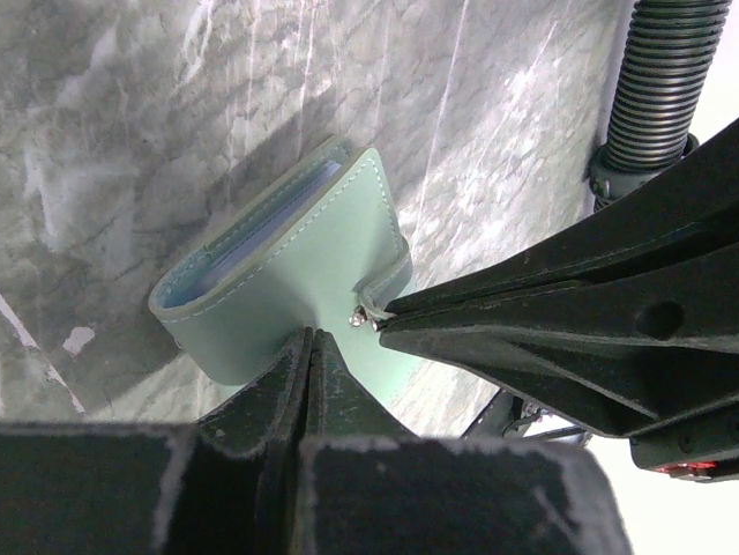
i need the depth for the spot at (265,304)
Roughly 12.9 centimetres

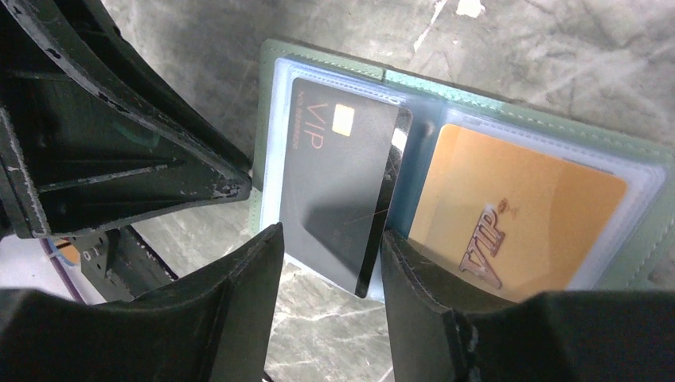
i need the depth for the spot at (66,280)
Roughly 39.5 centimetres

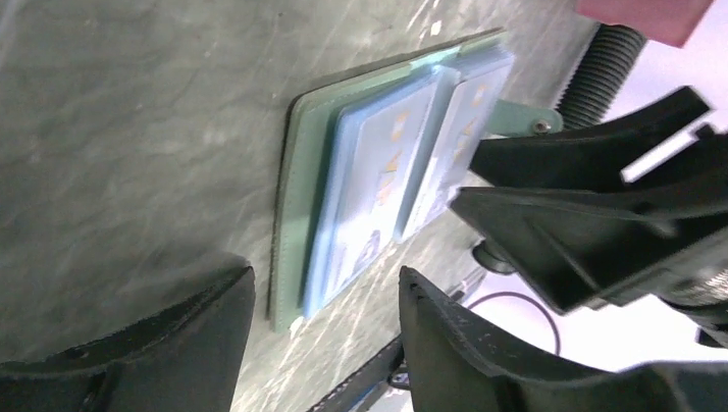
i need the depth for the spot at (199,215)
Roughly 11.5 centimetres

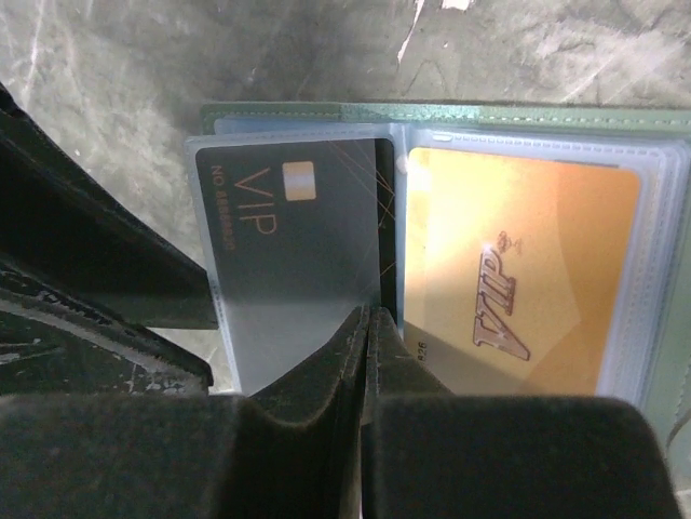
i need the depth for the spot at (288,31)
Roughly 14.5 centimetres

